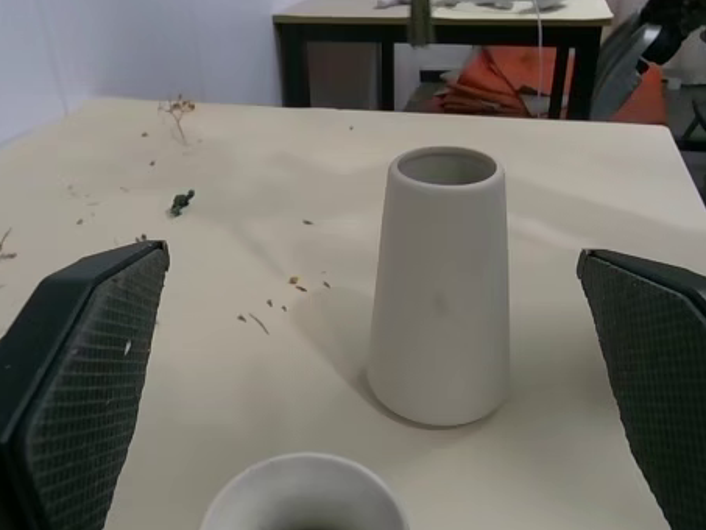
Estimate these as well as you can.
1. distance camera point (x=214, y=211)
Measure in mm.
564 mm.
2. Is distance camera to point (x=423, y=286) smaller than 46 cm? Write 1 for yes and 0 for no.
1
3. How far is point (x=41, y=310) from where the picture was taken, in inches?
2.8 in.
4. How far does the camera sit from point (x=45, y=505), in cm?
6.2 cm.
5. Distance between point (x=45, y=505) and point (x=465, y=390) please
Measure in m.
0.280 m.
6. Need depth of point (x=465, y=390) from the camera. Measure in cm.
32.4 cm.
